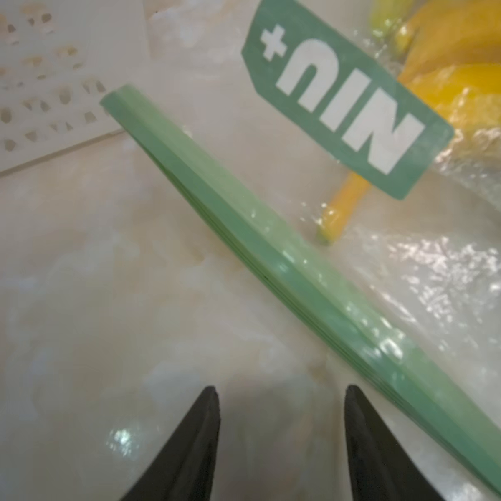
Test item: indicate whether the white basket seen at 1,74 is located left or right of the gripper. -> Left.
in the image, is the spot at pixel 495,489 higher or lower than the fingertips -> Lower.
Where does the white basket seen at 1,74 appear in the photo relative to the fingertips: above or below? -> Above.
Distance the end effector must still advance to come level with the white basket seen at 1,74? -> 4.0 cm.
